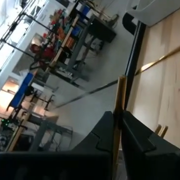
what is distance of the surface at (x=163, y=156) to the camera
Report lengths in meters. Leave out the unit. 0.044
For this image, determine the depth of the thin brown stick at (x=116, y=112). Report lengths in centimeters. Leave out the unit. 9.9
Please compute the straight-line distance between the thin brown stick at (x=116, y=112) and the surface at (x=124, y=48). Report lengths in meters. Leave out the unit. 2.898
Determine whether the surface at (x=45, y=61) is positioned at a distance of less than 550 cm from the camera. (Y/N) Y
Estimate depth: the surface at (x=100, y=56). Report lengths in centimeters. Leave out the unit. 384.9
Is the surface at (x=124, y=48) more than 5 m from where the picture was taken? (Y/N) N
